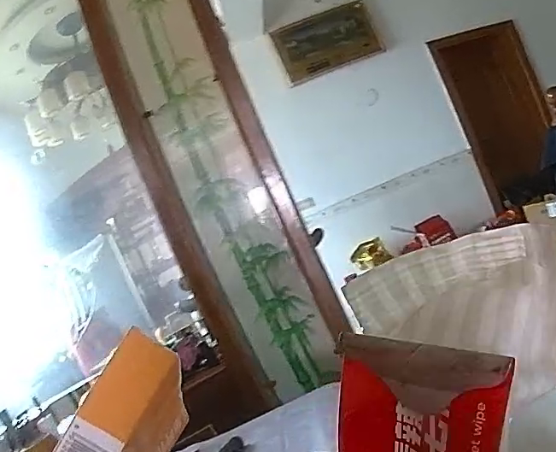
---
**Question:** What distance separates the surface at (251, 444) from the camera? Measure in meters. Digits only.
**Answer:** 0.84

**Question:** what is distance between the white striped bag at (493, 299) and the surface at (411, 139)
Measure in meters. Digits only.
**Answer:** 4.77

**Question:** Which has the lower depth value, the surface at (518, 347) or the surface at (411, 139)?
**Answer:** surface at (518, 347)

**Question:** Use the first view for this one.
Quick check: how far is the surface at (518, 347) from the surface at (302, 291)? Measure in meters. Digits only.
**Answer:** 1.22

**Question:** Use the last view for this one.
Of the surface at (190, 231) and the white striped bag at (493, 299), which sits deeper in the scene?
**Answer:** surface at (190, 231)

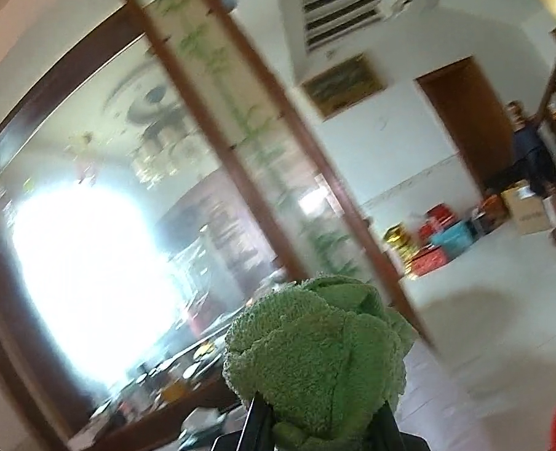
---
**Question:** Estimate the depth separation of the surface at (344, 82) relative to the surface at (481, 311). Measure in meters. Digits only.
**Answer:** 2.22

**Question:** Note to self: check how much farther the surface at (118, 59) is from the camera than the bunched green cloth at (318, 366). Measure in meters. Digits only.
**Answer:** 1.29

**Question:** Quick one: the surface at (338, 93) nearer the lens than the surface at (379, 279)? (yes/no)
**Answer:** No

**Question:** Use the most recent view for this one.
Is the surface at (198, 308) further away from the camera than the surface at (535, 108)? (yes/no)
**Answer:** No

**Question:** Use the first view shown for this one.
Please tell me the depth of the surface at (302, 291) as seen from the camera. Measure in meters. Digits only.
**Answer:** 1.32

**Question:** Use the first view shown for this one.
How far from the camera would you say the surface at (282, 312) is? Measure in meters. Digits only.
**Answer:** 1.32

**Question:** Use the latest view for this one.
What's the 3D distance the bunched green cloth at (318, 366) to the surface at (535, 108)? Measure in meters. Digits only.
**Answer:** 5.68

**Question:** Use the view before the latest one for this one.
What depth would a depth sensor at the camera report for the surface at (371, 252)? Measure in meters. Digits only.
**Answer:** 4.39

